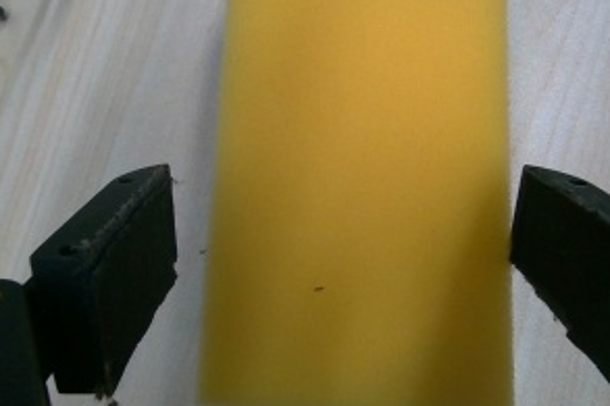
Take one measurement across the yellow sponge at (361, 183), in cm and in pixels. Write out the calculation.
Actual span: about 6.7 cm
Edge pixels: (215, 183), (506, 183)
Span in pixels = 506 - 215 = 291 px
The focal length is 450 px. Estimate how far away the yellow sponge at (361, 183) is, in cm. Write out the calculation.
Distance = focal length * actual span / span in pixels = 450 * 6.7 / 291 = 10.4 cm
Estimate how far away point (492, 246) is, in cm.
10.1
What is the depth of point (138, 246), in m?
0.079
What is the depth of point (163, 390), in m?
0.133
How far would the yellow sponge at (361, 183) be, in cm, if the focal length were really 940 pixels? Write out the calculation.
Distance = focal length * actual span / span in pixels = 940 * 6.7 / 291 = 21.6 cm
